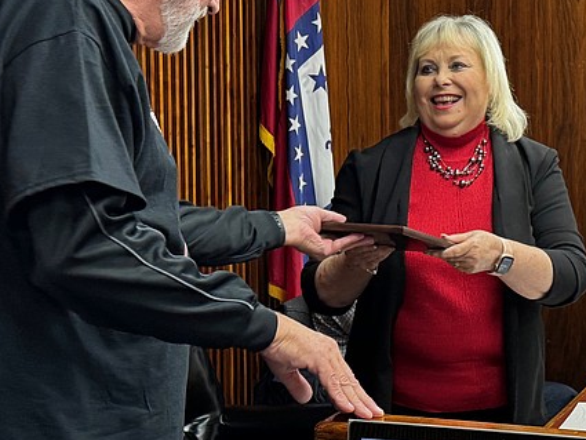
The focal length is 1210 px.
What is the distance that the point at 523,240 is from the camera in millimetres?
2856

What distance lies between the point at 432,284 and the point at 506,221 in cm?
24

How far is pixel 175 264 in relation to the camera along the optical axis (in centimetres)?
165

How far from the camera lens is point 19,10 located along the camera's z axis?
1655 millimetres

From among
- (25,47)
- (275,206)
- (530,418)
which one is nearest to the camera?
(25,47)

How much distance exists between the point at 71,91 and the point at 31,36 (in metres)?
0.11

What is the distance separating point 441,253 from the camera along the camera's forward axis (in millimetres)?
2582

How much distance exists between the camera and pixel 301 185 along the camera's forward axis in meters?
4.38

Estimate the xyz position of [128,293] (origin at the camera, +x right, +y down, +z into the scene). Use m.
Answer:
(-0.21, 0.09, 1.59)

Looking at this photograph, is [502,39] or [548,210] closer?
[548,210]

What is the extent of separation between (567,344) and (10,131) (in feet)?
13.7

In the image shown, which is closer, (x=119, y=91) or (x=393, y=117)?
(x=119, y=91)

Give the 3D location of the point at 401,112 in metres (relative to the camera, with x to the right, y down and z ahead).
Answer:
(0.51, -0.51, 5.65)

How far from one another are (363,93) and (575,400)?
8.77 ft

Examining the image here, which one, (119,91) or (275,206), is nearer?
(119,91)

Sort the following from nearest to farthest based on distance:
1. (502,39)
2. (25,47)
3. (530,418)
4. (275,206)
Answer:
(25,47)
(530,418)
(275,206)
(502,39)

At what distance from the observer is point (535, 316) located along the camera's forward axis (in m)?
2.83

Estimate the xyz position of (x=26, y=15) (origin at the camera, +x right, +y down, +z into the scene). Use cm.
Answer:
(-36, -28, 165)

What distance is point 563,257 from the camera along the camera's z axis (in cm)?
281

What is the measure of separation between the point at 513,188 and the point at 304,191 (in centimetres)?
155

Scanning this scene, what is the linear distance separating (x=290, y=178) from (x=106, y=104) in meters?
2.76

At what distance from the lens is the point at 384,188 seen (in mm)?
2942

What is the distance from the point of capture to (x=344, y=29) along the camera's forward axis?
5.18 meters
